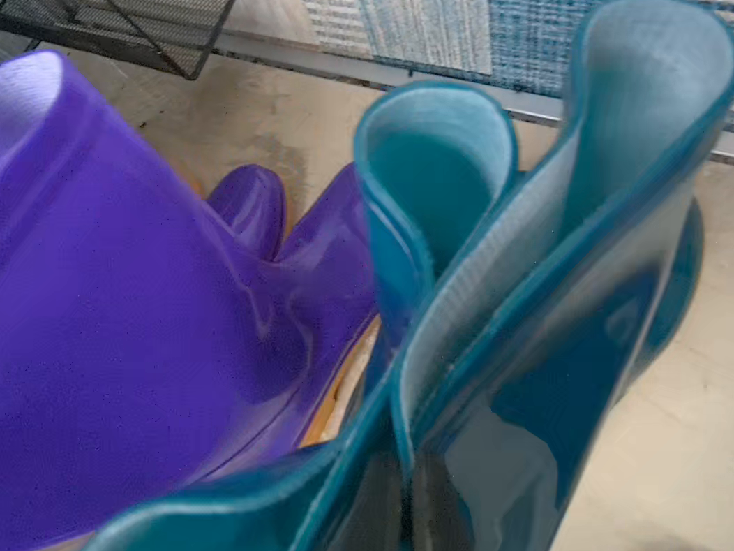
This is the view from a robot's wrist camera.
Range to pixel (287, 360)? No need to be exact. approx. 300 millimeters
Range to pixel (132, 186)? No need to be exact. approx. 184 millimeters
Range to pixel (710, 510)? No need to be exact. approx. 288 millimeters
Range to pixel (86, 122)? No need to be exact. approx. 164 millimeters
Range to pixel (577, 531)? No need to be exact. approx. 309 millimeters
